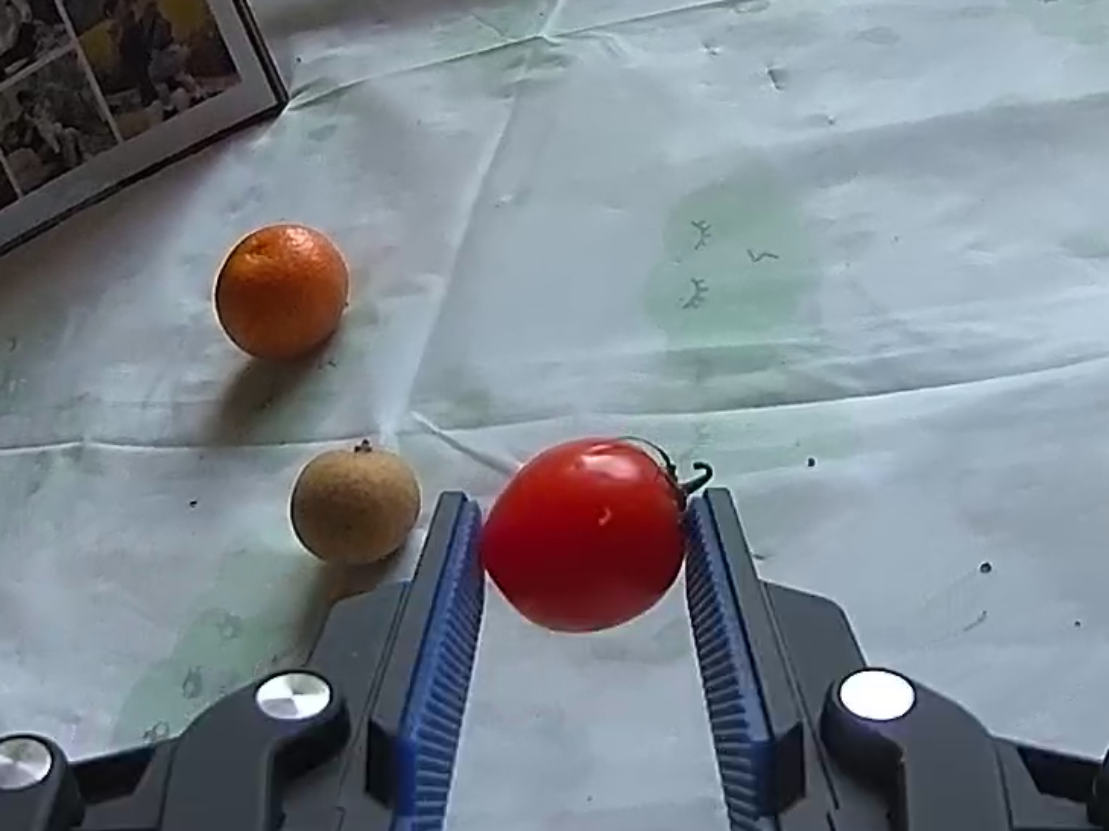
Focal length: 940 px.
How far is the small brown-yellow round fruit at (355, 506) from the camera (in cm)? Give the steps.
Physical size ~ 2.5 cm
Edges: (355, 448), (355, 564)
Size in pixels = 564 - 448 = 116 px
Depth = focal length * physical size / size in pixels = 940 * 2.5 / 116 = 20.3 cm
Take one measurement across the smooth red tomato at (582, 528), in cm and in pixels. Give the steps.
Physical size ~ 2.5 cm
Edges: (582, 441), (582, 631)
Size in pixels = 631 - 441 = 190 px
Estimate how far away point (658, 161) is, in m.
0.276
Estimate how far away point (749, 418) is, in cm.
19.6
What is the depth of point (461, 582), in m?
0.103
